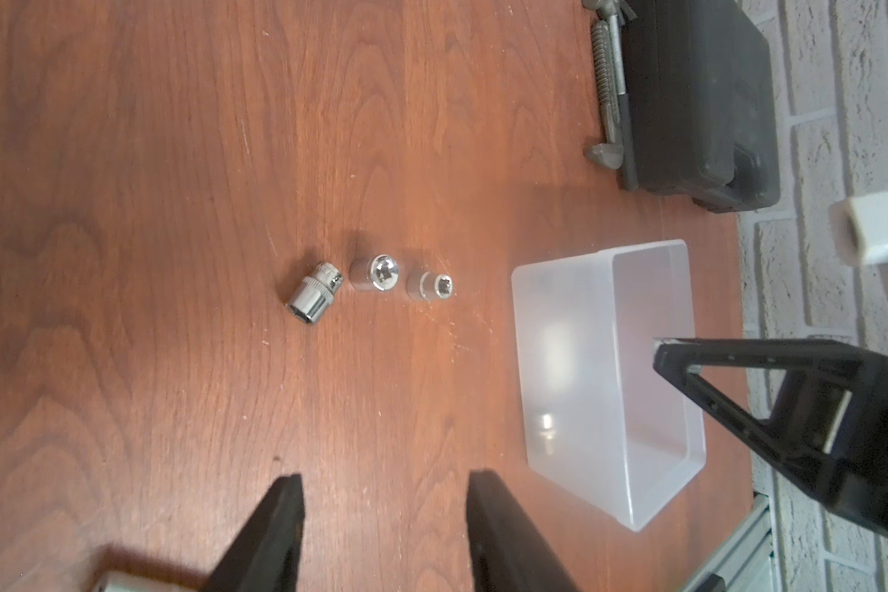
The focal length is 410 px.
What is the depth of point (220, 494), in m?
0.17
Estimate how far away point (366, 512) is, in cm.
20.8
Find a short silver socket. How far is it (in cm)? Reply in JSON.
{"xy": [428, 287], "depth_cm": 22.1}
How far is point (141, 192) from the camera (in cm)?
15.9
